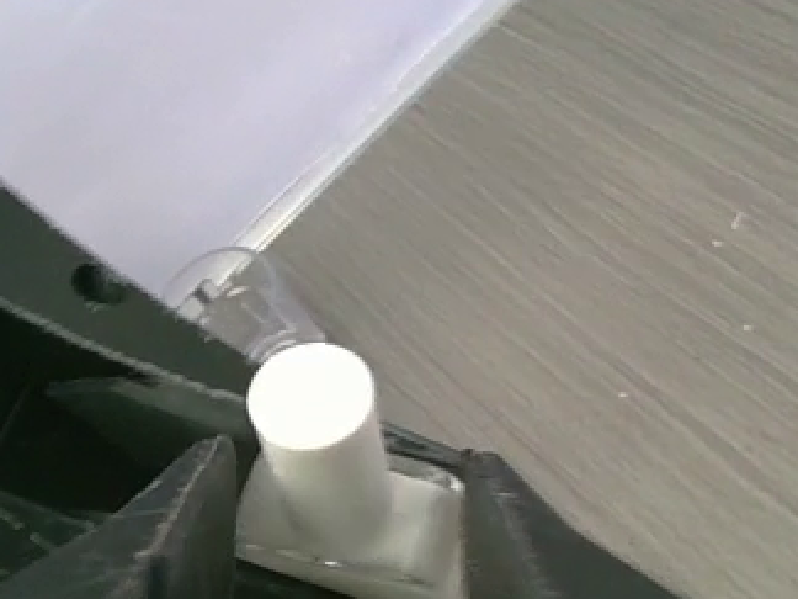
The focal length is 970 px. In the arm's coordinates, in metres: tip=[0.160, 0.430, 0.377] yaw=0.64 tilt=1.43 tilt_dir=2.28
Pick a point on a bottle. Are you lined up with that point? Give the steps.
Bottle: at (355, 521)
Going straight down, the gripper lands at: (349, 477)
Offset right in the picture ≈ 0.006 m
Offset up in the picture ≈ -0.012 m
Picture right, in the arm's axes = (cos(yaw), sin(yaw)) = (cos(0.64), sin(0.64)) = (0.802, 0.597)
Picture up, in the arm's axes = (-sin(yaw), cos(yaw)) = (-0.597, 0.802)
Move = offset right · picture right + offset up · picture up = 0.006 · (0.802, 0.597) + (-0.012) · (-0.597, 0.802) = (0.012, -0.006) m
Goal = tip + move = (0.160, 0.430) + (0.012, -0.006) = (0.172, 0.424) m
Length of the move = √(0.012² + (-0.006)²) = 0.013 m
Lined up (within 0.02 m)? 0.013 < 0.02, so yes
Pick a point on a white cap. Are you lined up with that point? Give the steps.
White cap: at (311, 393)
Going straight down, the gripper lands at: (349, 477)
Offset right in the picture ≈ 0.012 m (measured parallel to the ground, though from here the point appears left of the landing spot)
Offset up in the picture ≈ -0.004 m
Picture right, in the arm's axes = (cos(yaw), sin(yaw)) = (cos(0.64), sin(0.64)) = (0.802, 0.597)
Picture up, in the arm's axes = (-sin(yaw), cos(yaw)) = (-0.597, 0.802)
Move = offset right · picture right + offset up · picture up = 0.012 · (0.802, 0.597) + (-0.004) · (-0.597, 0.802) = (0.012, 0.004) m
Goal = tip + move = (0.160, 0.430) + (0.012, 0.004) = (0.172, 0.434) m
Length of the move = √(0.012² + 0.004²) = 0.013 m
Lined up (within 0.02 m)? 0.013 < 0.02, so yes
